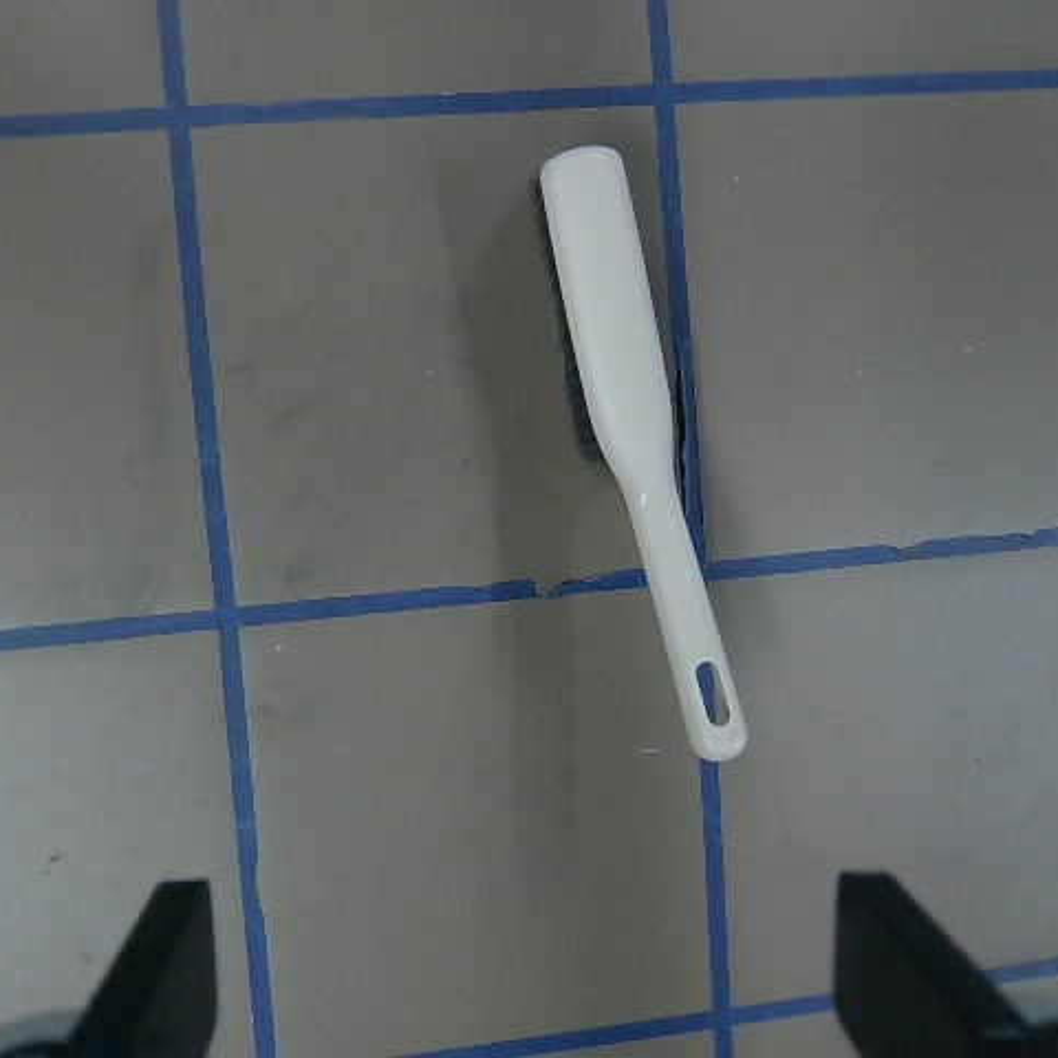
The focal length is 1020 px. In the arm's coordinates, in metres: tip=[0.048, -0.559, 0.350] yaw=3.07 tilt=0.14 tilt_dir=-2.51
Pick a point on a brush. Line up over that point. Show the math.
Brush: at (594, 230)
Spot straight below the gripper: (398, 643)
Gap right in the picture ≈ 0.086 m
Gap up in the picture ≈ 0.188 m
Picture right, in the arm's axes = (cos(yaw), sin(yaw)) = (cos(3.07), sin(3.07)) = (-0.997, 0.072)
Picture up, in the arm's axes = (-sin(yaw), cos(yaw)) = (-0.072, -0.997)
Move = gap right · picture right + gap up · picture up = 0.086 · (-0.997, 0.072) + 0.188 · (-0.072, -0.997) = (-0.099, -0.181) m
Goal = tip + move = (0.048, -0.559) + (-0.099, -0.181) = (-0.051, -0.740) m
Distance to move = √((-0.099)² + (-0.181)²) = 0.206 m
Lined up before moving (within 0.02 m)? 0.206 ≥ 0.02, so no
